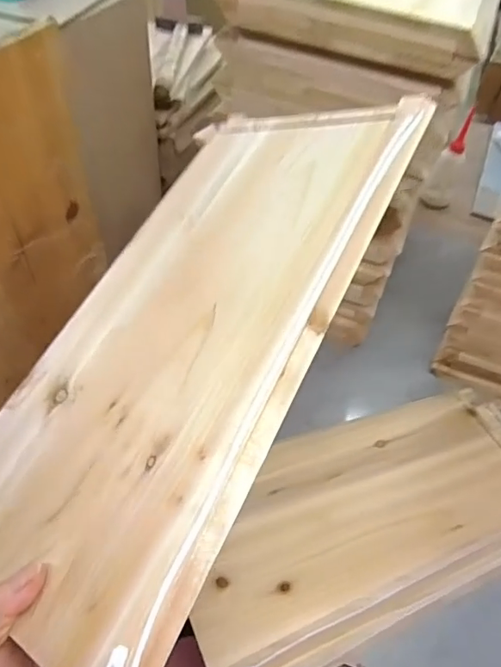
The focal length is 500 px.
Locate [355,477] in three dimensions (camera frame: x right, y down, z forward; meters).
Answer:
(0.126, 0.176, 0.565)

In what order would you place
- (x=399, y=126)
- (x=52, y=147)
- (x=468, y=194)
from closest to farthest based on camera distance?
(x=399, y=126) < (x=52, y=147) < (x=468, y=194)

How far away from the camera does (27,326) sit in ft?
1.909

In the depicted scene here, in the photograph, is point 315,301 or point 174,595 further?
point 315,301

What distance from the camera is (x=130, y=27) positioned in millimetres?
658

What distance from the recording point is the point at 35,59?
1.655 feet

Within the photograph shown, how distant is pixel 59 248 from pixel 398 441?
461mm

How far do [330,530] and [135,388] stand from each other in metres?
0.302

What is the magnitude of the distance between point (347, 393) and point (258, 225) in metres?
0.383

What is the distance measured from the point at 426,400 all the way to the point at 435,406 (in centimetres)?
1.6

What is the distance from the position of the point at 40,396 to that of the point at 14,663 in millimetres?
185

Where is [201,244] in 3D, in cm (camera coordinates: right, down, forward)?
(-3.7, -6.1, 40.6)

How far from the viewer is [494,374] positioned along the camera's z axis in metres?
0.684

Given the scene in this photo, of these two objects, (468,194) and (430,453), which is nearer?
(430,453)

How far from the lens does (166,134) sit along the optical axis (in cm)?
78.9

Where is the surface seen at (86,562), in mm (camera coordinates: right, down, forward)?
(-94, 134, 266)

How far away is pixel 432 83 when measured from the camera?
51.0 centimetres

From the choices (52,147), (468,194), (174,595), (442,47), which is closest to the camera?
(174,595)

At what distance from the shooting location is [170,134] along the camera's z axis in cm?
79.4

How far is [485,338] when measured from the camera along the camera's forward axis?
0.657 metres

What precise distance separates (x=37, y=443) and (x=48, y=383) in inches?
2.01

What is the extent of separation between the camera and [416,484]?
555 mm

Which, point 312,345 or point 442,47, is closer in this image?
point 312,345
